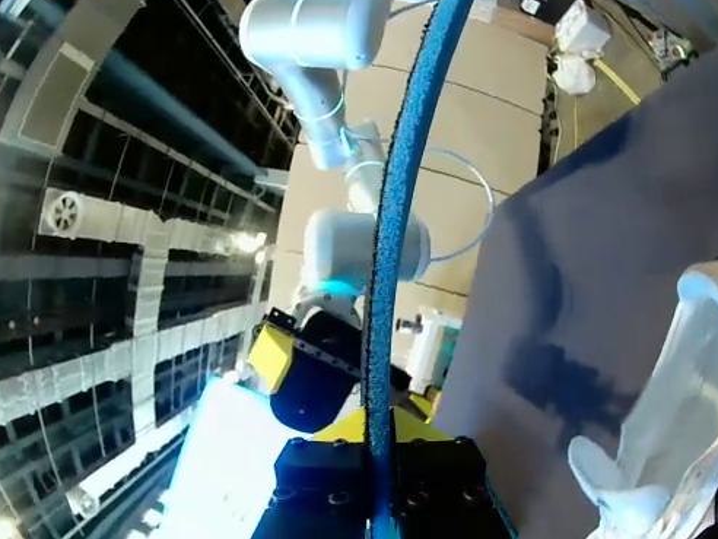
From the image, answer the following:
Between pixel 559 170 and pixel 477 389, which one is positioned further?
pixel 477 389

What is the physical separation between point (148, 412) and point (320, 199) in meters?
5.133

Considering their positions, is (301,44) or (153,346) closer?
(301,44)

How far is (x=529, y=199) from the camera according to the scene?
64.4 centimetres

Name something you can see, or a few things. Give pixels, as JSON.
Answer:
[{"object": "shoe", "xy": [676, 415]}, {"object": "insole", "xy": [393, 254]}]

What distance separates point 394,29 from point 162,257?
15.460ft

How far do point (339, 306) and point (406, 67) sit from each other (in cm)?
238.0

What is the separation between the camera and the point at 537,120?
201.7 cm

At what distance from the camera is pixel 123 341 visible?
3.710m

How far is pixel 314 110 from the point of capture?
486mm

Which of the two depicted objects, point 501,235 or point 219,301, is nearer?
point 501,235

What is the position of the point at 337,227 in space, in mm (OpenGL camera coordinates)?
(-29, 57, -412)

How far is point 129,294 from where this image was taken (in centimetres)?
401.6

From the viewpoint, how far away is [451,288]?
7.197 ft

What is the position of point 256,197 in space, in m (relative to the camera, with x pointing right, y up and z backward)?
(-2.535, 1.772, -7.171)

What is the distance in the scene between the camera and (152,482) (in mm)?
4162

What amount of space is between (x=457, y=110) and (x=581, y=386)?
2272 millimetres

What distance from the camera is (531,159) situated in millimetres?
2051
